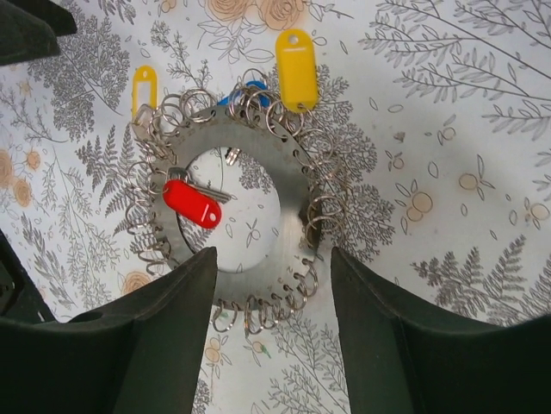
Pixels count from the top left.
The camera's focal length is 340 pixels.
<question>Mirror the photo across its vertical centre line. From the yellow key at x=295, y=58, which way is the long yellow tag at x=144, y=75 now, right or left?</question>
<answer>Right.</answer>
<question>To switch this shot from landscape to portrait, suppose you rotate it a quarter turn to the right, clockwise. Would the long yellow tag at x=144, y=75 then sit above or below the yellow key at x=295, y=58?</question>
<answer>Above.</answer>
